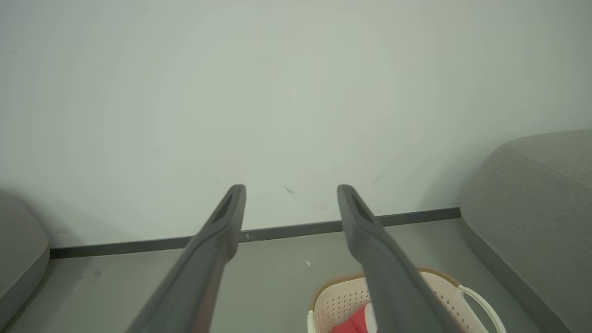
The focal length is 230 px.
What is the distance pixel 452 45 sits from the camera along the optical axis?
0.504 meters

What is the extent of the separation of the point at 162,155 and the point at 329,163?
17.38 inches

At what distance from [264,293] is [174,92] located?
54.1cm

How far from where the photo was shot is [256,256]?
2.292 feet

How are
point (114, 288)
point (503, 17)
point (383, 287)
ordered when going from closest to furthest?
point (383, 287)
point (503, 17)
point (114, 288)

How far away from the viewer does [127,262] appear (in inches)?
27.73

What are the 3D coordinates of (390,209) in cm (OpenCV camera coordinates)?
(30.6, 13.8, 73.7)

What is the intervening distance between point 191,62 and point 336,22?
31.4cm

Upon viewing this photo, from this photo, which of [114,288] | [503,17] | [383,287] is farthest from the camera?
[114,288]

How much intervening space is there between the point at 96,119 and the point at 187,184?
259 mm

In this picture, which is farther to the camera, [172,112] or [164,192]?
[164,192]

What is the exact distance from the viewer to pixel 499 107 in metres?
0.583

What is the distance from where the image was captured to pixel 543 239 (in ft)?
1.314

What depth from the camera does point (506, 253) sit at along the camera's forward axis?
48.1 centimetres

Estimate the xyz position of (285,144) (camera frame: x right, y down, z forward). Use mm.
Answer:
(-27, -58, 599)

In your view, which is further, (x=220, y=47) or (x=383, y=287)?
(x=220, y=47)

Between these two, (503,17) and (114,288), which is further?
(114,288)

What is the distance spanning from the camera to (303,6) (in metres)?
0.454

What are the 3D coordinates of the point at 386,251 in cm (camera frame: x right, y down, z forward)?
(2.8, 2.6, 7.0)

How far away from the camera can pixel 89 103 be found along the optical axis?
51.6cm

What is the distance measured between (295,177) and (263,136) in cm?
15.0

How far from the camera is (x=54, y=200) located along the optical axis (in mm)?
638

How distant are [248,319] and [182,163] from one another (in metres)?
0.426
